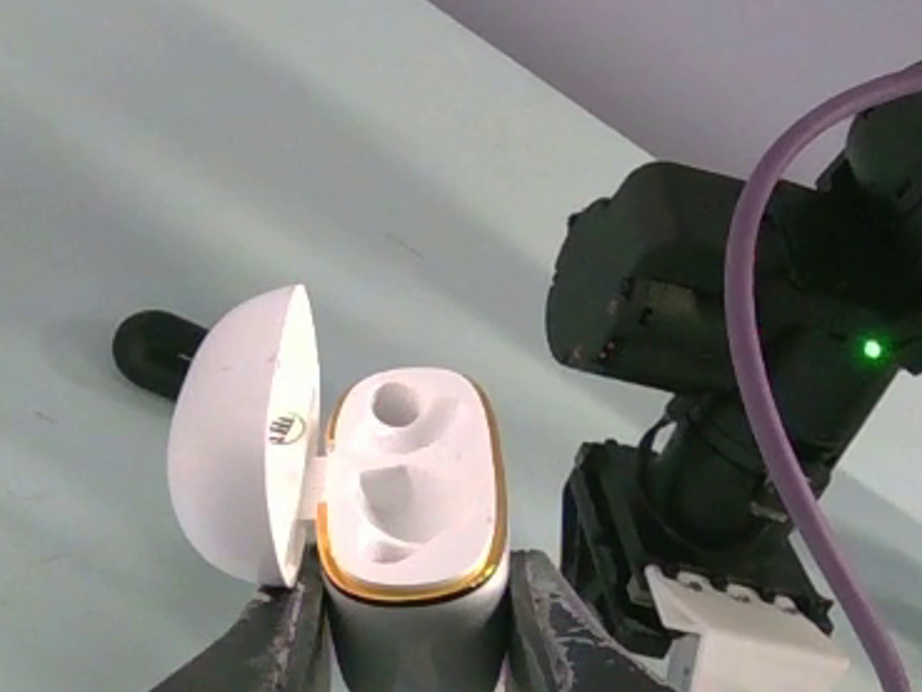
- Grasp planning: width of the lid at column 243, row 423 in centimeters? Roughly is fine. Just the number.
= 2
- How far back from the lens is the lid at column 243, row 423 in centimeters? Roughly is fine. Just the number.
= 12
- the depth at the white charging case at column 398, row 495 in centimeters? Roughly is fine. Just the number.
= 13
